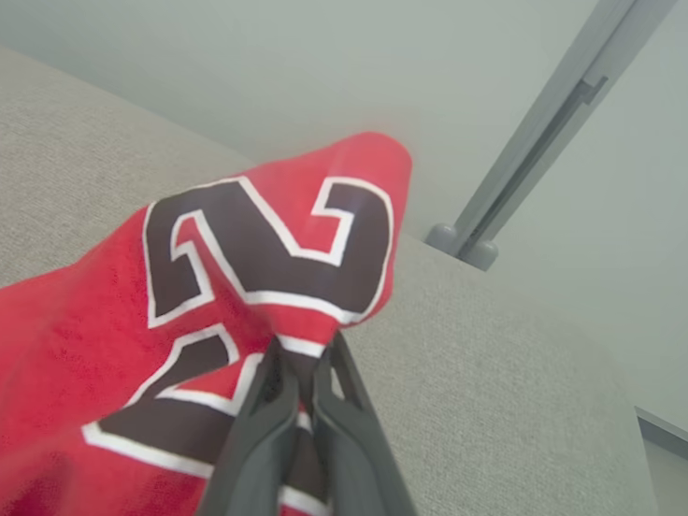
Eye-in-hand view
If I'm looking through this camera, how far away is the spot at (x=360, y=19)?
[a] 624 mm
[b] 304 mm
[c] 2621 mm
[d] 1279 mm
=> a
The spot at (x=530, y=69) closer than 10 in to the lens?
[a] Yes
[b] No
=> b
